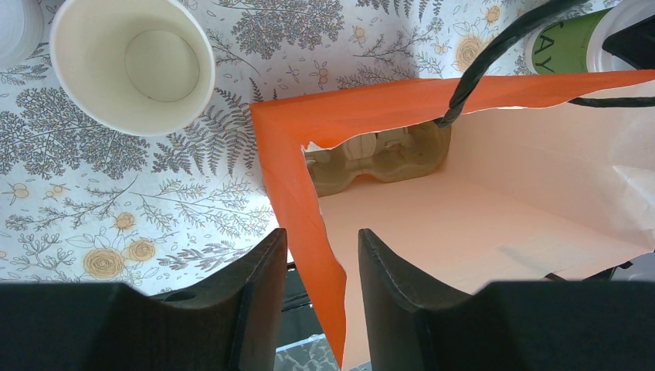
How far forward is the cup at (133, 56), measured from the fingertips along where the gripper points? 19.0 centimetres.
how far left-right is the cup at (133, 56) relative to the hand Left 16.8 centimetres.
